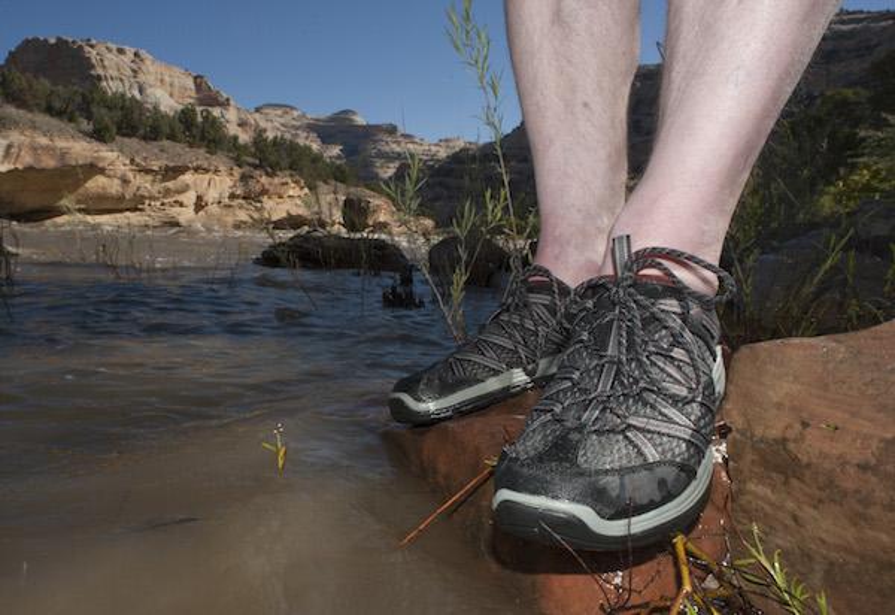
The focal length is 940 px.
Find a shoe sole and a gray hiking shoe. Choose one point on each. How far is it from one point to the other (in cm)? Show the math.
Shoe sole: at (598, 529), depth ≈ 47.0 cm
Gray hiking shoe: at (621, 412), depth ≈ 51.0 cm
Offset across the image ≈ 5.7 cm
Depth offset = 51.0 - 47.0 = 4.0 cm
Straight-line distance = √(offset across the image² + depth offset²) = √(5.7² + 4.0²) = 7.0 cm
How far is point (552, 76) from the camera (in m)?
0.655
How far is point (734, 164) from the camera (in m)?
0.528
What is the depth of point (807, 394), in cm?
53.9
